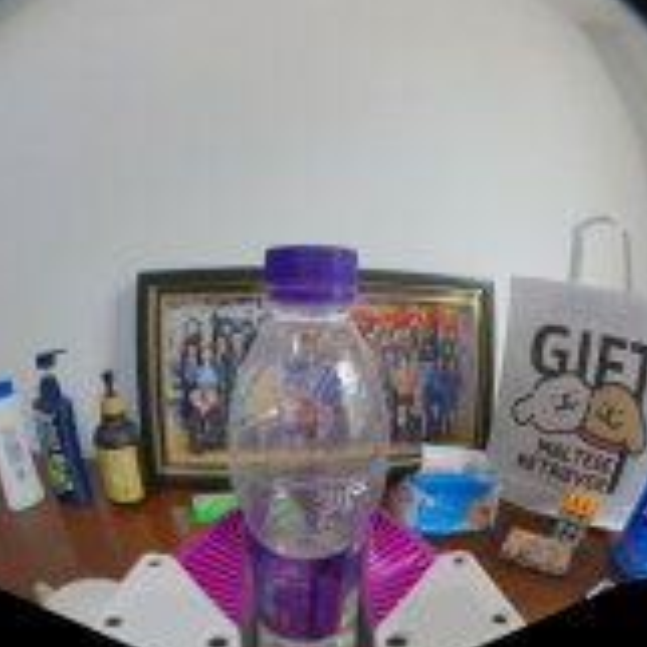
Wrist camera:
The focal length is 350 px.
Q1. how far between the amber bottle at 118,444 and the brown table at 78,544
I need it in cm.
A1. It comes to 16.0 centimeters.

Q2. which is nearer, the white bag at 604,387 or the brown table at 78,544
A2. Going with the brown table.

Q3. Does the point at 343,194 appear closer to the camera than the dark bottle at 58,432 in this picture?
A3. no

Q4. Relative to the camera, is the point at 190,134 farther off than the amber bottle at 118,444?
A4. yes

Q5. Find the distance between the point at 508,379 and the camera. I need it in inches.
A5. 18.6 inches.

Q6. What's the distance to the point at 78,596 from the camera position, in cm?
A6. Estimated at 14.4 centimeters.

